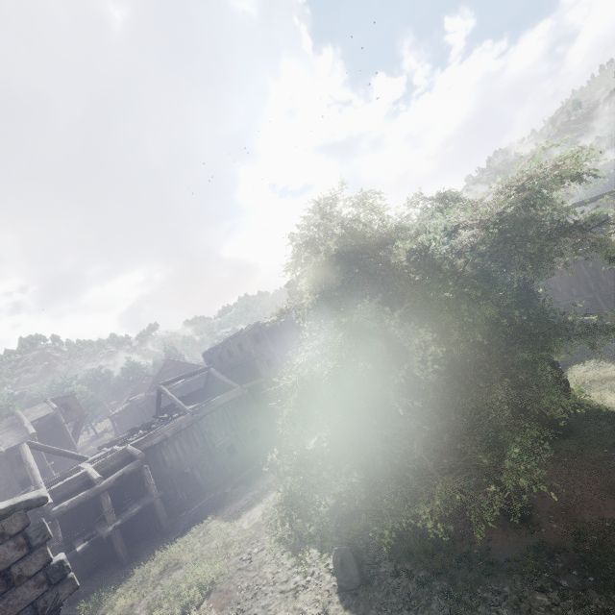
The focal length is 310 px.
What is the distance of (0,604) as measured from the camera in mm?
5730

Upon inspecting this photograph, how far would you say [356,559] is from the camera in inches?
400

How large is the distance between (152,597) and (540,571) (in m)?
14.3

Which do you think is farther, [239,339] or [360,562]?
[239,339]

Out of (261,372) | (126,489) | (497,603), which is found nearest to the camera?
(497,603)

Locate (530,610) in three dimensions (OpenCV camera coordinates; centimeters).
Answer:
(519, 704, 714)

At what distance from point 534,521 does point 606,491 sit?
93.5 inches

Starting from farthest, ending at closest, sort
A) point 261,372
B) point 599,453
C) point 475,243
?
1. point 261,372
2. point 599,453
3. point 475,243

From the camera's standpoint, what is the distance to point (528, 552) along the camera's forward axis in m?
8.42

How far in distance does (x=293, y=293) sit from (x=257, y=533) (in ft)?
38.9

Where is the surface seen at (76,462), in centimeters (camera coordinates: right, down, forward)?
(-2424, 1628, 3225)

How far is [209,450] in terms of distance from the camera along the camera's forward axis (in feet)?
76.8

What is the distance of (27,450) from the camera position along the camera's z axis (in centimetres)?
2027

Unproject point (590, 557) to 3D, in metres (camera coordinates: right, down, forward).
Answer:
(7.04, 6.23, 7.65)

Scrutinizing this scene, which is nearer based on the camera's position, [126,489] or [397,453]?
[397,453]

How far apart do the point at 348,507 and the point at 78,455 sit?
2195 centimetres

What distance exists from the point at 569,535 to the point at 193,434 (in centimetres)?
2192

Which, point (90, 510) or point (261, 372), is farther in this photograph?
point (261, 372)

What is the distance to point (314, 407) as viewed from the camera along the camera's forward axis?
291 inches

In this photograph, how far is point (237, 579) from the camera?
11859 mm

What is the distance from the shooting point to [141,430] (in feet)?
83.8

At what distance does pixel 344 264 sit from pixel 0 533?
29.0 ft

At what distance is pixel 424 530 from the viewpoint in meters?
10.6
